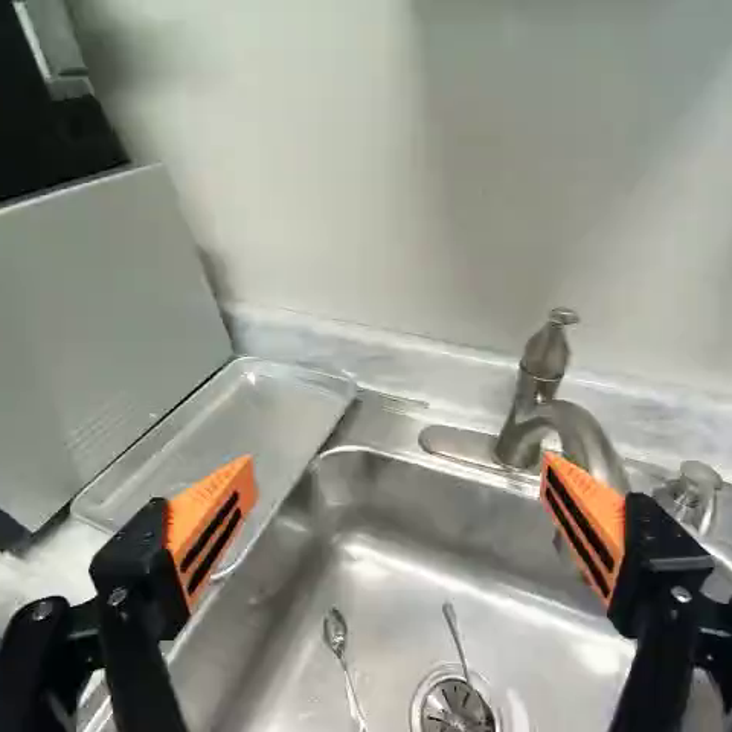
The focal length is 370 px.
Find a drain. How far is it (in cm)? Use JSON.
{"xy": [447, 705], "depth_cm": 47.7}
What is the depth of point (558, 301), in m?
0.456
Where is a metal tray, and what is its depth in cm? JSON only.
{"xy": [267, 410], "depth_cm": 57.5}
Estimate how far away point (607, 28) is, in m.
0.298
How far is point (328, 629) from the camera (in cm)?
53.0
